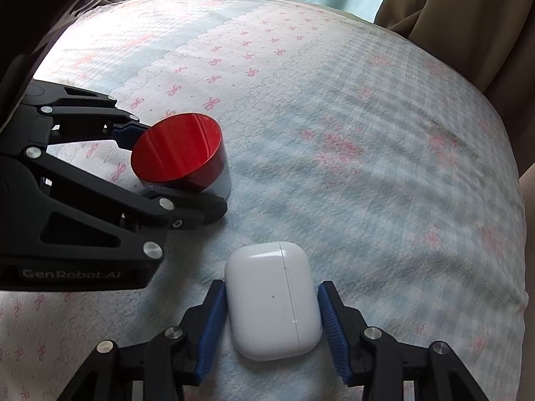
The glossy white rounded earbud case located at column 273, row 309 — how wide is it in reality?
~4.1 centimetres

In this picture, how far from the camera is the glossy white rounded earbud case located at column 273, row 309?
~10.2 centimetres

